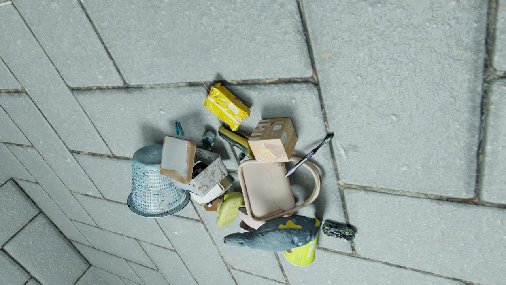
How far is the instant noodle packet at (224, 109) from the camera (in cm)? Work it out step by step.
Endpoints: (209, 91), (242, 121)
Actual size ≈ 12.4 cm
Apparent size = √((242 - 209)² + (121 - 91)²) = 45 px
Focal length ≈ 360 px
Distance from the camera = focal length × actual size / apparent size = 360 × 12.4 / 45 = 99.2 cm
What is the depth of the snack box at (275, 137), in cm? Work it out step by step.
Endpoints: (248, 140), (297, 140)
Actual size ≈ 13.1 cm
Apparent size = 297 - 248 = 49 px
Distance from the camera = focal length × actual size / apparent size = 360 × 13.1 / 49 = 96.2 cm
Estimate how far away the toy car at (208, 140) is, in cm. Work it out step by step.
Endpoints: (211, 131), (204, 149)
Actual size ≈ 6.0 cm
Apparent size = √((211 - 204)² + (149 - 131)²) = 19 px
Distance from the camera = focal length × actual size / apparent size = 360 × 6.0 / 19 = 113.7 cm
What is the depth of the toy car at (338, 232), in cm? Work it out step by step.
Endpoints: (321, 227), (354, 235)
Actual size ≈ 10.6 cm
Apparent size = √((354 - 321)² + (235 - 227)²) = 34 px
Distance from the camera = focal length × actual size / apparent size = 360 × 10.6 / 34 = 112.2 cm
